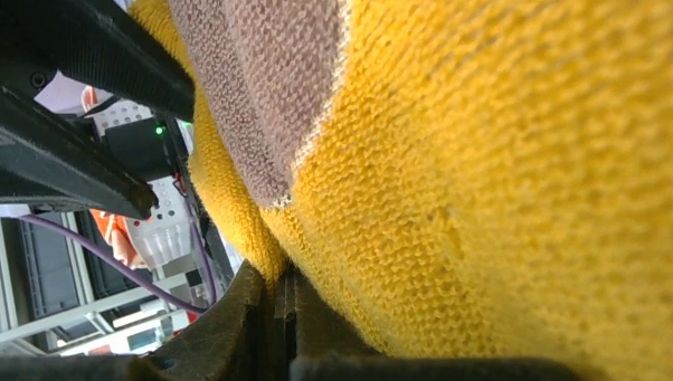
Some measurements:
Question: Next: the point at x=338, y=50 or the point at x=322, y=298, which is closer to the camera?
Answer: The point at x=338, y=50, by the look of it.

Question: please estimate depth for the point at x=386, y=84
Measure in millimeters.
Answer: 68 mm from the camera.

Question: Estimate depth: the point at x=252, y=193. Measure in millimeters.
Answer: 123 mm.

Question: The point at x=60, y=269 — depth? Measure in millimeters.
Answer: Somewhere near 2073 mm.

